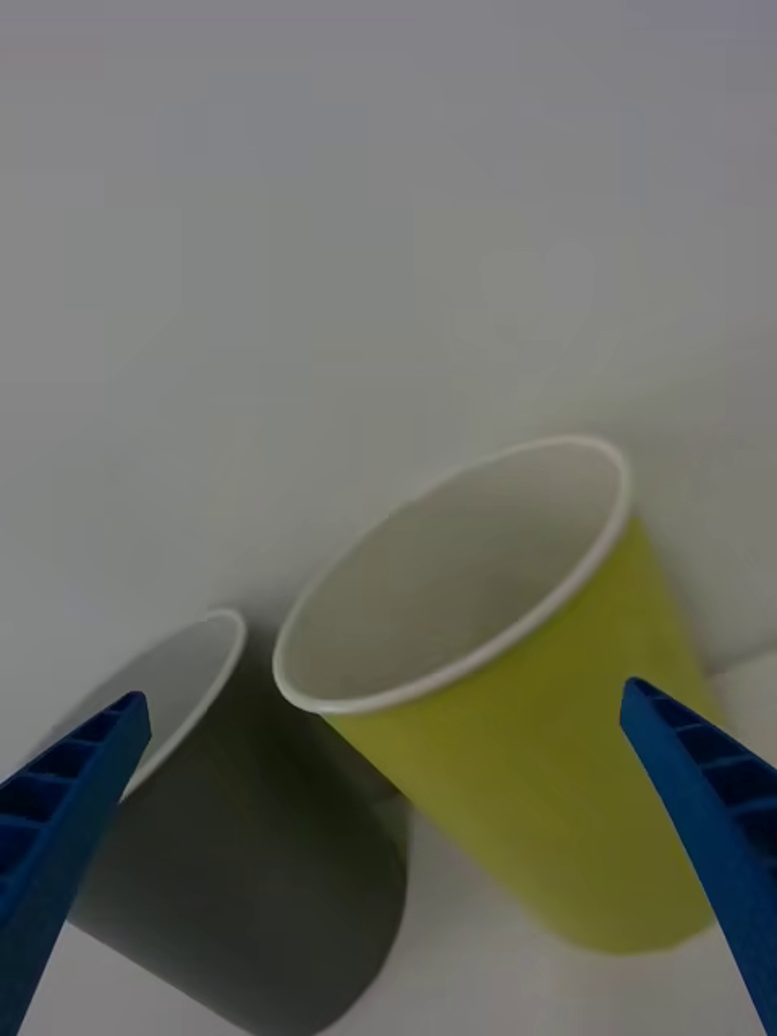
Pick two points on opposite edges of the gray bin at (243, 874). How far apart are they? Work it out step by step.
Physical size ≈ 27.4 cm
Edges: (89, 691), (355, 999)
Apparent size = sqrt((355 - 89)^2 + (999 - 691)^2) = 407 px
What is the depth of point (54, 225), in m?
0.382
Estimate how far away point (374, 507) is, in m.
0.423
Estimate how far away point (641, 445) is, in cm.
39.0
